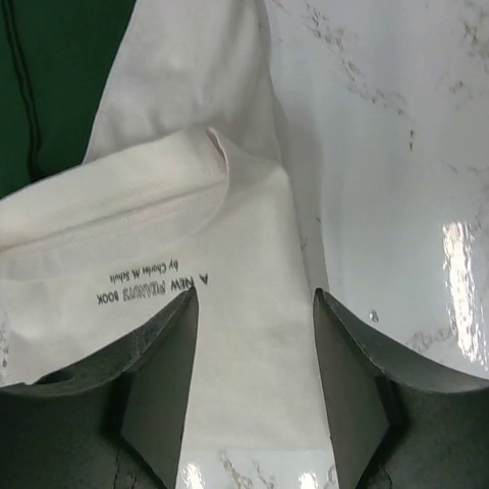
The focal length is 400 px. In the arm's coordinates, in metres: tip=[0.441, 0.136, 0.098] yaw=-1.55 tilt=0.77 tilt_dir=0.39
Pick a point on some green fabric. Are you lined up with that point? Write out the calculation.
Green fabric: at (22, 65)
Where the gripper would land if lowered straight down: (295, 268)
Error right in the image ≈ -0.180 m
Error up in the image ≈ 0.120 m
Image right, in the arm's axes = (cos(yaw), sin(yaw)) = (cos(-1.55), sin(-1.55)) = (0.021, -1.000)
Image up, in the arm's axes = (-sin(yaw), cos(yaw)) = (1.000, 0.021)
Move = error right · image right + error up · image up = -0.180 · (0.021, -1.000) + 0.120 · (1.000, 0.021) = (0.116, 0.183) m
Target = tip + move = (0.441, 0.136) + (0.116, 0.183) = (0.557, 0.319) m
Length of the move = √(0.116² + 0.183²) = 0.217 m
Lined up (within 0.02 m)? 0.217 ≥ 0.02, so no
